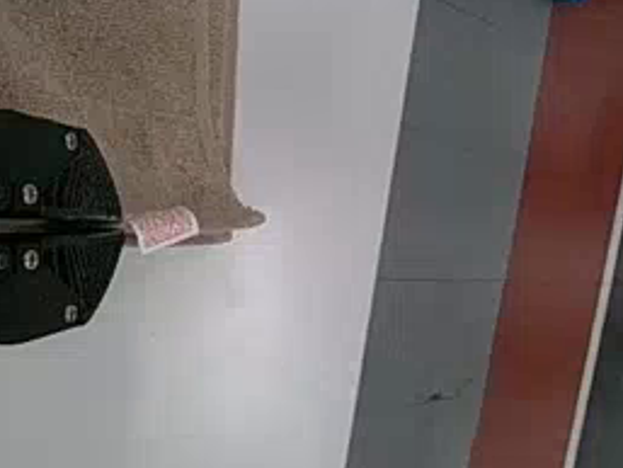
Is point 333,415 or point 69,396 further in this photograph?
point 333,415

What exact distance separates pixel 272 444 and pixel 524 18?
1.814m

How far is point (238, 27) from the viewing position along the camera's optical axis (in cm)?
26.5

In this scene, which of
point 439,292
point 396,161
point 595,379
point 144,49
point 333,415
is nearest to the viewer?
point 144,49

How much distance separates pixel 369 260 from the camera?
0.358 m

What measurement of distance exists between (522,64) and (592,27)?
510mm

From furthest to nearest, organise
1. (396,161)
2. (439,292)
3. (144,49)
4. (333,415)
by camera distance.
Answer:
(439,292) → (396,161) → (333,415) → (144,49)

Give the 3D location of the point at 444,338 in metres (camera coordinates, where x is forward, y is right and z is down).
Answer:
(1.773, 0.443, 0.347)

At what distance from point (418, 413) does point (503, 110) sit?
1.044 metres

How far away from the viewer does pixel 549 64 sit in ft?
6.212

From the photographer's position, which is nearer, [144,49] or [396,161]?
[144,49]

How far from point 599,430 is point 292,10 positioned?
310.9 cm

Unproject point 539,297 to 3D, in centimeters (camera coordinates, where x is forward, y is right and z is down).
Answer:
(213.4, 91.2, 25.2)

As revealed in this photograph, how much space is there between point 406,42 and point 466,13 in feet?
4.562

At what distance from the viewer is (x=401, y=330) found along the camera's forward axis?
1.617 meters

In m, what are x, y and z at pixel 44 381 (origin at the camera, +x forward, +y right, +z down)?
(0.244, -0.125, 0.069)

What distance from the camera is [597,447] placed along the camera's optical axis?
9.130ft

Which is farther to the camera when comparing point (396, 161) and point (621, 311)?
point (621, 311)

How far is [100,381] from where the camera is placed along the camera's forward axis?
0.260 meters

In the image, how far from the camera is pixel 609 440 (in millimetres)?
2861

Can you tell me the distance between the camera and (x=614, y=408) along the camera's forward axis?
2838 millimetres

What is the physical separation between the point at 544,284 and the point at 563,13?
1.032 m

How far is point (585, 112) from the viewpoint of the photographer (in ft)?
6.964
